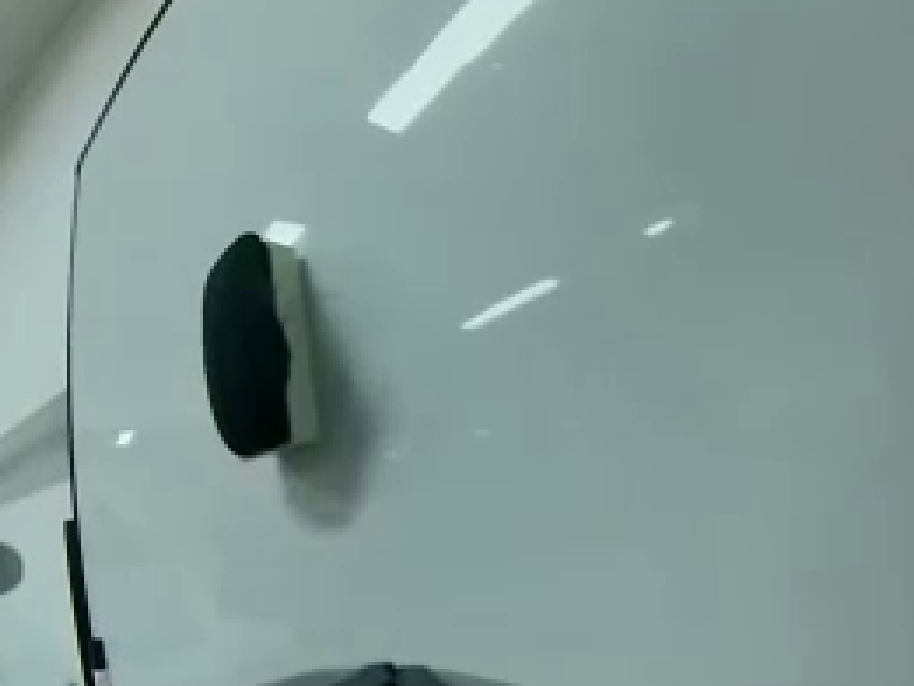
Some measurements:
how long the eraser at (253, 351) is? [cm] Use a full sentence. The maximum extent of the eraser at (253, 351) is roughly 11.1 cm.
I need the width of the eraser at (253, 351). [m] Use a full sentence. The real-world width of the eraser at (253, 351) is close to 0.053 m.
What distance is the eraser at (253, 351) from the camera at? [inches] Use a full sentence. Measured from the camera, the eraser at (253, 351) is 9.7 in away.
